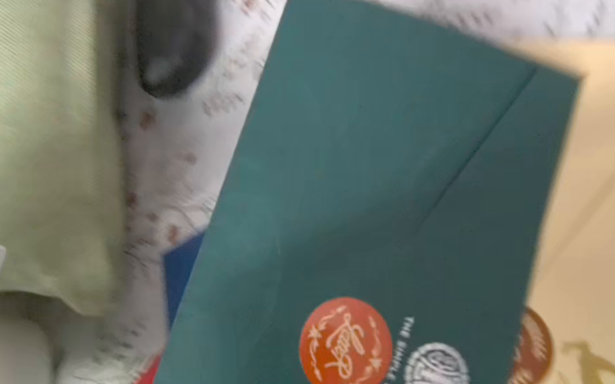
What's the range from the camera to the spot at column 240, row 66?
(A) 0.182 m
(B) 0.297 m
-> B
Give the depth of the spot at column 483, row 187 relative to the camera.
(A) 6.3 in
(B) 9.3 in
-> A
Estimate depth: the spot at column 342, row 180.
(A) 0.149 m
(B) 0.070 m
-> A
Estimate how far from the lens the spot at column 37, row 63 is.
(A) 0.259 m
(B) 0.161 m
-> A
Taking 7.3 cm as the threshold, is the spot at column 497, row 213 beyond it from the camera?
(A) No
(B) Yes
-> B
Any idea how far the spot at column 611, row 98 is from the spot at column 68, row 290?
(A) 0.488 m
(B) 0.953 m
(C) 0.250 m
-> C
